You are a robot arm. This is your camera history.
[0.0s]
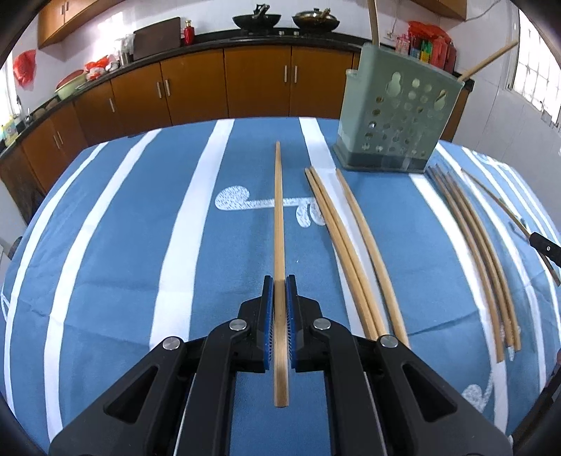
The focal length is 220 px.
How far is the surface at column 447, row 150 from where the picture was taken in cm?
~31.1 centimetres
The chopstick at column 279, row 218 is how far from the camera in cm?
~15.9 centimetres
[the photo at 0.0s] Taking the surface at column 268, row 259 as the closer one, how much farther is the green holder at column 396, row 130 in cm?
~3.7 centimetres
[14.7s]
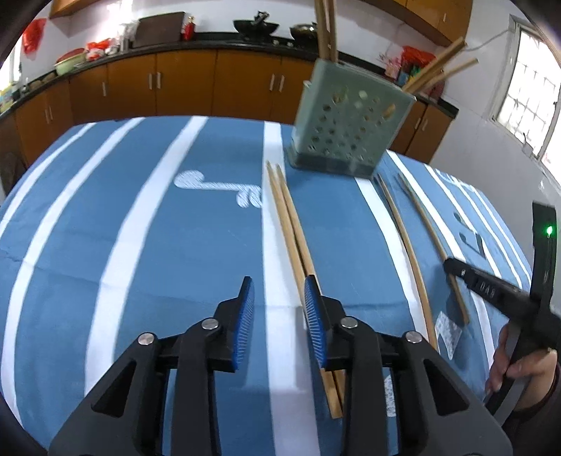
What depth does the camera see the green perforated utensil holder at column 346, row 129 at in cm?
~23.4 centimetres
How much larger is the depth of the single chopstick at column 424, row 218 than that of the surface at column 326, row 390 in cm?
~15.7 centimetres
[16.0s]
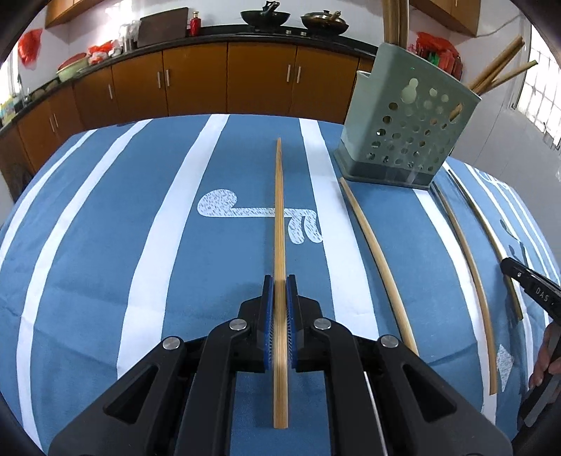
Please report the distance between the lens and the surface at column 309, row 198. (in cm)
~18.6 centimetres
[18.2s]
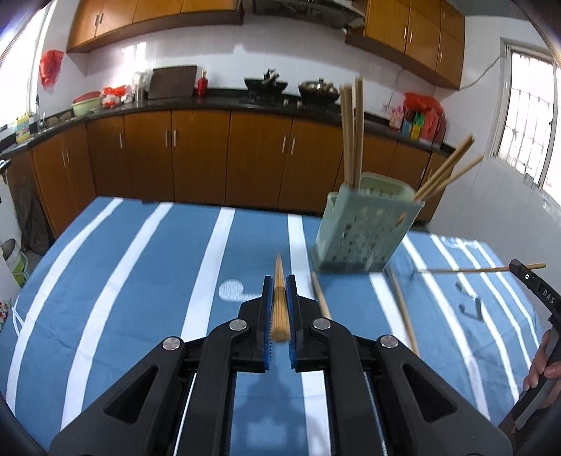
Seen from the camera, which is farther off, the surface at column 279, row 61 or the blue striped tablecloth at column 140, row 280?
The surface at column 279, row 61
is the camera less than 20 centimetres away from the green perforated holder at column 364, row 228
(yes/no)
No
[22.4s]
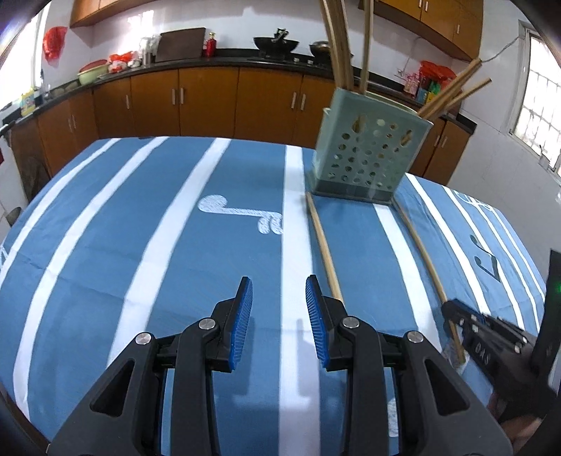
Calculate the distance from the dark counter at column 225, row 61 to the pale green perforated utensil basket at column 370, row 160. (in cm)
~122.3 centimetres
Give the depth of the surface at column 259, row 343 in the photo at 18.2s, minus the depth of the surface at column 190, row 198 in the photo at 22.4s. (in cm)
-17.6 centimetres
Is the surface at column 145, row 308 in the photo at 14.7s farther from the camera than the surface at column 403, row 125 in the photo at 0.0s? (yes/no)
No
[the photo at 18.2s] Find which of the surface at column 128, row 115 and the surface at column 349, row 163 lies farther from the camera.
The surface at column 128, row 115
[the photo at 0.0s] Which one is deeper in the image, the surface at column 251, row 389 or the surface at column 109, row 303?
The surface at column 109, row 303
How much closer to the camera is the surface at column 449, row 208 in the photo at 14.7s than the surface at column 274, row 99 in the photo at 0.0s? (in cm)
82.8 centimetres
